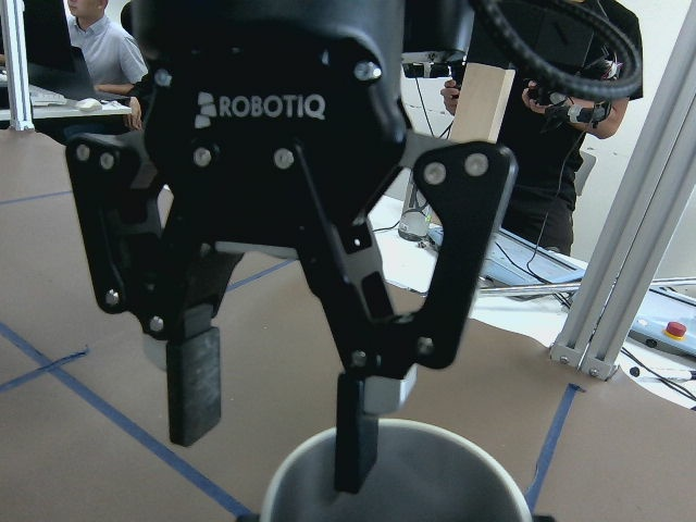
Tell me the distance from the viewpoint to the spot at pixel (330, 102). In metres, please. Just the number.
0.133
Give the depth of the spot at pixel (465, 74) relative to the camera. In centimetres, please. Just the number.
116.5
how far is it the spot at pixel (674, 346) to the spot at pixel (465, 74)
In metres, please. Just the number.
0.714
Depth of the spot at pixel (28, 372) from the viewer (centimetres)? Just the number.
44.6
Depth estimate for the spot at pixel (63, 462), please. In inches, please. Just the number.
14.4
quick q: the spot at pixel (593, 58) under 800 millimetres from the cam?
no
